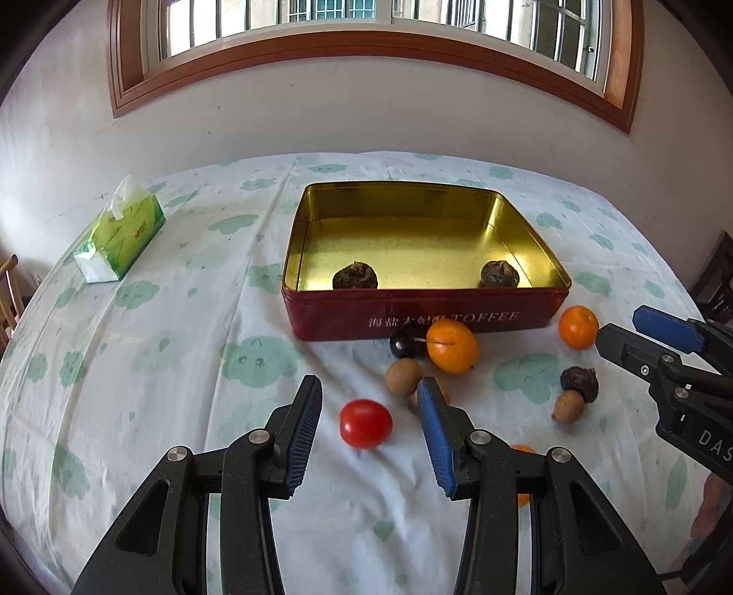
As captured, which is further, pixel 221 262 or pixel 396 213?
pixel 396 213

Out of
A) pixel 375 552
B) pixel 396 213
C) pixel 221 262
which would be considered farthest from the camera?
pixel 396 213

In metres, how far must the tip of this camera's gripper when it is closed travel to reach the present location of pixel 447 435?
0.06

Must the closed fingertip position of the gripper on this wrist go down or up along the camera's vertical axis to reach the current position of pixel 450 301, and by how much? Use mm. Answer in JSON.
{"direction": "up", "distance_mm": 41}

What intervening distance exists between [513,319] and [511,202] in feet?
0.95

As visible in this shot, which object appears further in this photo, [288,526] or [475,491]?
[288,526]

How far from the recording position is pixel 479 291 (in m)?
0.18

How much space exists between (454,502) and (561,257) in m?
0.32

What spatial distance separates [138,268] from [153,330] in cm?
12.8

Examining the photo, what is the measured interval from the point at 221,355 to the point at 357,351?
10.7 cm

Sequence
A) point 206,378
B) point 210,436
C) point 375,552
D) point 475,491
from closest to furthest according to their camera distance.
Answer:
point 475,491, point 375,552, point 210,436, point 206,378

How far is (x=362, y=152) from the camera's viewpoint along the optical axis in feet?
2.00

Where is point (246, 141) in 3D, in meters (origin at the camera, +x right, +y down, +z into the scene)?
(-0.305, -0.424, 0.567)

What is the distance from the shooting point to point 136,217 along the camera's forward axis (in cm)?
27.6

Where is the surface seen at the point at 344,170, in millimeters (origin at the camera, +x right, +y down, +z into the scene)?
(-41, -242, 443)

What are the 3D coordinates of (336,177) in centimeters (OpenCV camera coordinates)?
(-5.2, -21.5, 42.1)

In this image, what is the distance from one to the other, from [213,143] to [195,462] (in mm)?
770

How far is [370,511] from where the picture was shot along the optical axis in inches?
5.21

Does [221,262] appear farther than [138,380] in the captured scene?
Yes

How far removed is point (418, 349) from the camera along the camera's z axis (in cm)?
18.9

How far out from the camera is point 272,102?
1.644 ft

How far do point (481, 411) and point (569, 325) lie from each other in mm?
118

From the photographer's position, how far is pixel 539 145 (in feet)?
1.85

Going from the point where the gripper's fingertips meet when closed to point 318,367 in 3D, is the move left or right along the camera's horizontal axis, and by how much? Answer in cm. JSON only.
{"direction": "left", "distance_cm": 3.6}

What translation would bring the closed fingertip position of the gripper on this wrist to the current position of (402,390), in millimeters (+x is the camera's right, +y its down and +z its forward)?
(22, 16, 43)

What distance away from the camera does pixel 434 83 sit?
0.48 metres

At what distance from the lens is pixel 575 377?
6.48 inches
